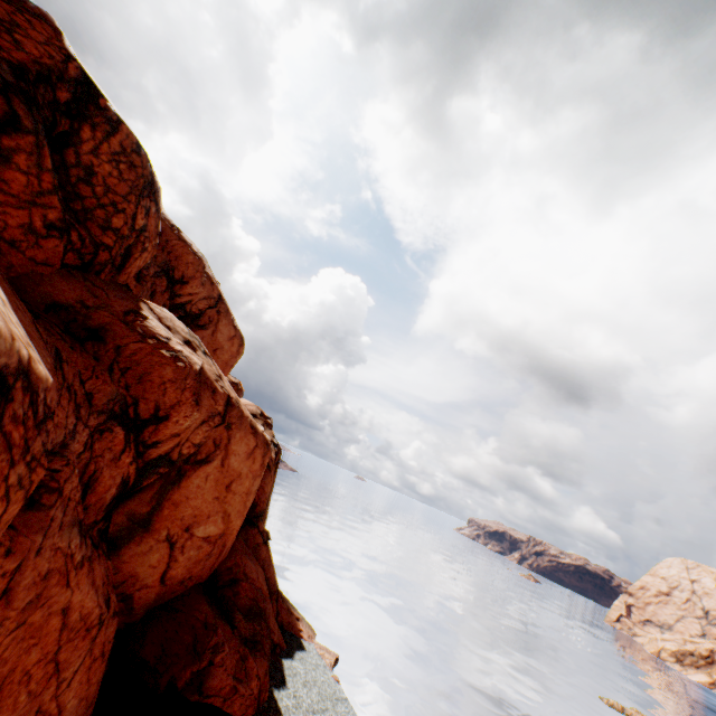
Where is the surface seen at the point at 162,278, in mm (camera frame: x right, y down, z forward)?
(-13633, -5586, 25000)

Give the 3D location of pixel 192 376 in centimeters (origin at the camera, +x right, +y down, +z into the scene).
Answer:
(-699, 78, 1516)

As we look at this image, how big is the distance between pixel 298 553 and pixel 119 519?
136 ft

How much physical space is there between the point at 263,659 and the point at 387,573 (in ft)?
155

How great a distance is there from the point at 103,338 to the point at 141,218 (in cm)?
594

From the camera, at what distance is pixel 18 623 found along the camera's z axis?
7695 mm

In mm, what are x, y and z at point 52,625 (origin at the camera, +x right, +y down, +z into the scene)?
(-7485, 6555, 8758)

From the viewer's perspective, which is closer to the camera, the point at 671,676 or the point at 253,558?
the point at 253,558

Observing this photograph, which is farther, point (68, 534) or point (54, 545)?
point (68, 534)

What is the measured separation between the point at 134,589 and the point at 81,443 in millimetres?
10043

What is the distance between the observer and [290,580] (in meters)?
40.2

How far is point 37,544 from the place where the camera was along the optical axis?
8.13 meters

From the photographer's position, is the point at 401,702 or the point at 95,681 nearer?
the point at 95,681

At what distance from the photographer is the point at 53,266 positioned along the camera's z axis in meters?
12.0

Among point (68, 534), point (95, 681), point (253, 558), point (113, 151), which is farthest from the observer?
point (253, 558)

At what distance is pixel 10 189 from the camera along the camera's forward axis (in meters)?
10.1

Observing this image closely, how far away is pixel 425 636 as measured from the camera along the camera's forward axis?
40.8 meters

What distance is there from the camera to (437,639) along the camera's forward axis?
41344 mm

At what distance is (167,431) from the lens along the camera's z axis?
46.5 feet

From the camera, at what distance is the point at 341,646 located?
30.9m

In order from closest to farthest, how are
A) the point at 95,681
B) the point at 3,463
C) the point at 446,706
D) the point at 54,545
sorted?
1. the point at 3,463
2. the point at 54,545
3. the point at 95,681
4. the point at 446,706

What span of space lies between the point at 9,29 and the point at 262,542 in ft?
104

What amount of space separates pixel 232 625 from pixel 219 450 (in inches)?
349
